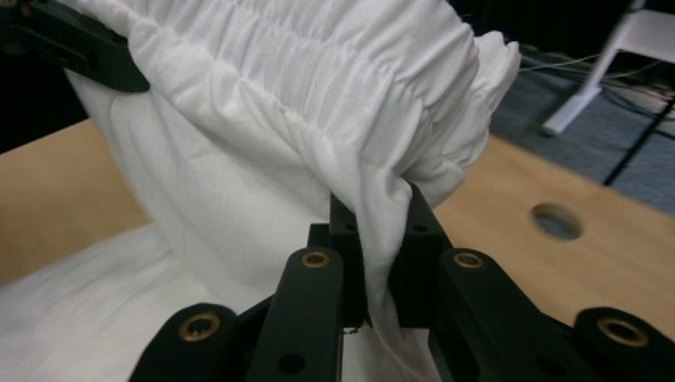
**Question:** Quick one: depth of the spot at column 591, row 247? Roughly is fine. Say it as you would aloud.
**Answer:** Three hundred thirty-one millimetres.

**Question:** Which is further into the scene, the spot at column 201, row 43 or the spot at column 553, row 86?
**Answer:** The spot at column 553, row 86.

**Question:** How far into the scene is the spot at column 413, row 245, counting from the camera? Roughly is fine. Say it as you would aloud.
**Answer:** Seventy-seven millimetres.

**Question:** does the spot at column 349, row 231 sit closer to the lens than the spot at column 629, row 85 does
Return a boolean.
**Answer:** True

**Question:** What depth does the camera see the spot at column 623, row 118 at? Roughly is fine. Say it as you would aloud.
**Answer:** One thousand five hundred ten millimetres.

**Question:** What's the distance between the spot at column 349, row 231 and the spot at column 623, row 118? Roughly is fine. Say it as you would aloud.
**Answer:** One thousand nine hundred thirty-two millimetres.

